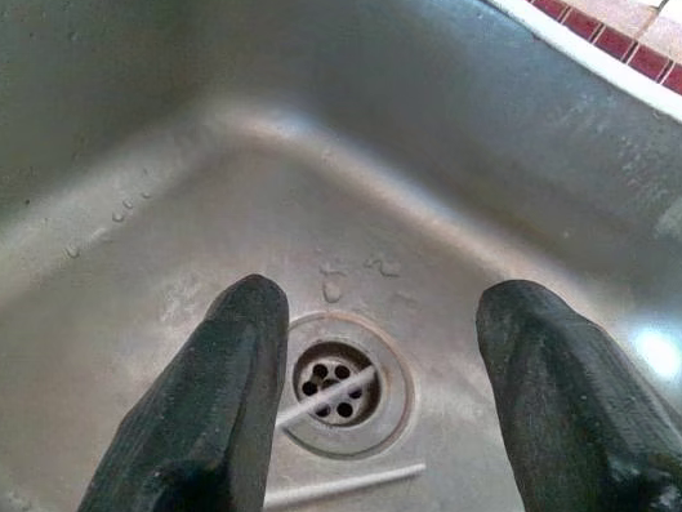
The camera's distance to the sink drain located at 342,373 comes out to 301 mm.
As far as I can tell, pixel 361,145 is 359 mm from the camera.
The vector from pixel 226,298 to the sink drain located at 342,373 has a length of 222 mm.
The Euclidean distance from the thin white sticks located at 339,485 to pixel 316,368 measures 65 mm.
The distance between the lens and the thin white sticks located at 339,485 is 265 mm.
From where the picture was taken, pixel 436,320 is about 333 mm away.
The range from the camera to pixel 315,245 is 343 mm.
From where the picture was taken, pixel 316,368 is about 299 mm away.
